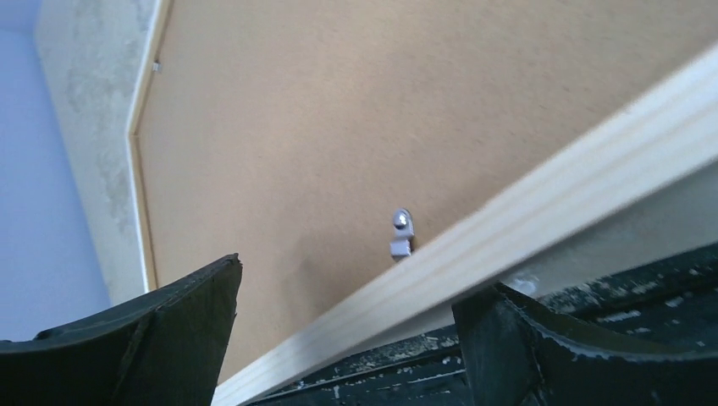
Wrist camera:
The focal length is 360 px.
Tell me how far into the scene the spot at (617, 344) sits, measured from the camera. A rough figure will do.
About 7 centimeters.
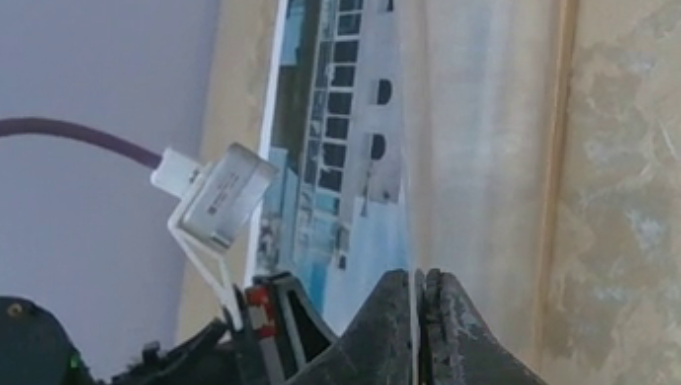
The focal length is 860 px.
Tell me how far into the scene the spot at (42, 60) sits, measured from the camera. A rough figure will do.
About 79 centimeters.
